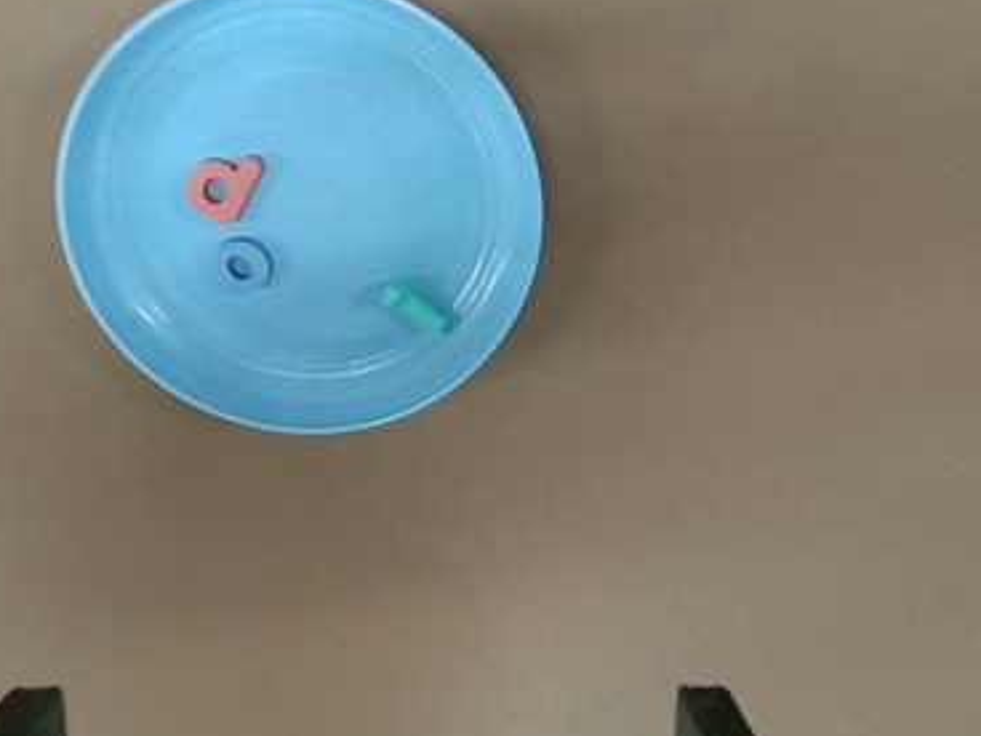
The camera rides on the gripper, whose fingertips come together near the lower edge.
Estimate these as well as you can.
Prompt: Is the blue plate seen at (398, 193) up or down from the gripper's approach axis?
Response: Up.

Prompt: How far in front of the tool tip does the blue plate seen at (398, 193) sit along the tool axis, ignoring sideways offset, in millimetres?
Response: Approximately 282 millimetres.

